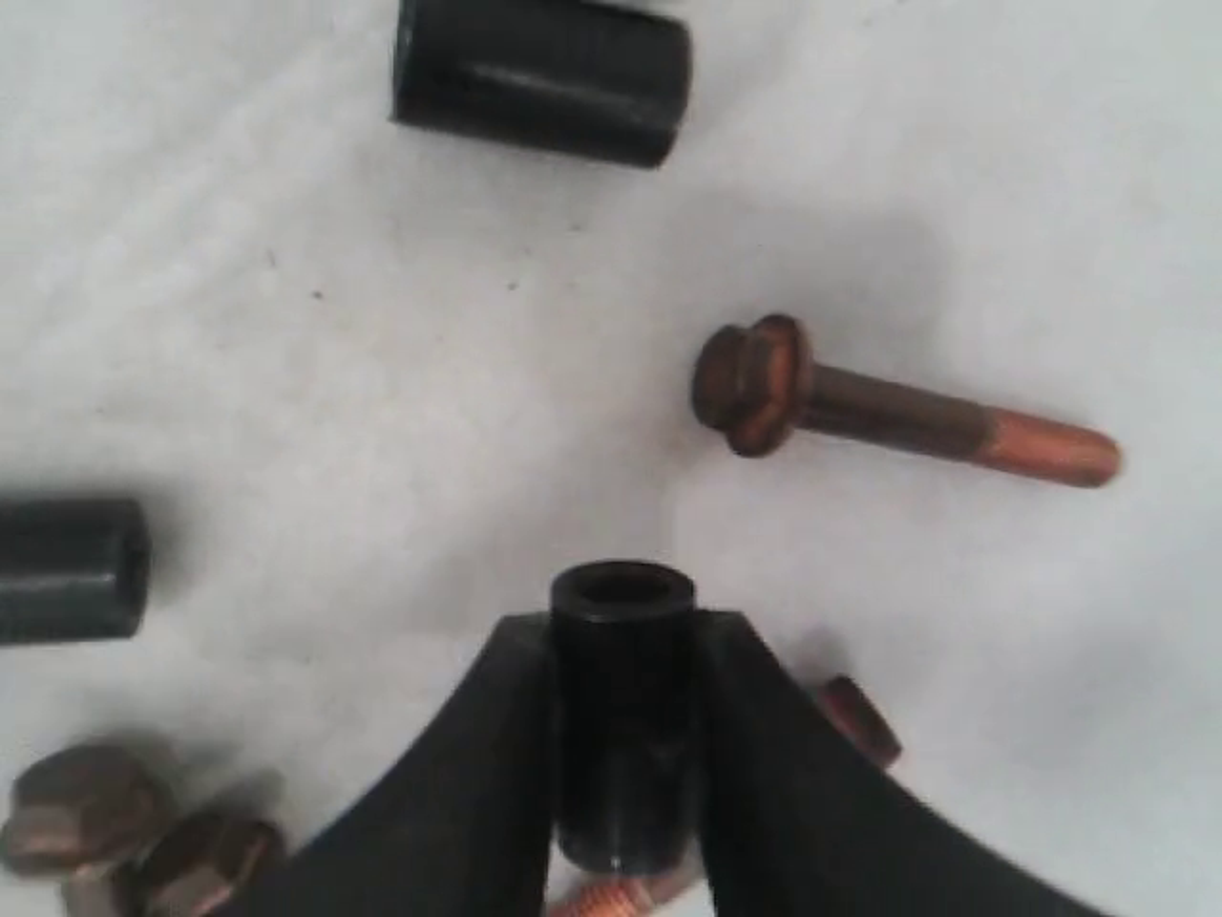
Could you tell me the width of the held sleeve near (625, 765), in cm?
1.5 centimetres
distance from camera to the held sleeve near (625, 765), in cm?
10.2 centimetres
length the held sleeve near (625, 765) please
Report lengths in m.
0.034 metres
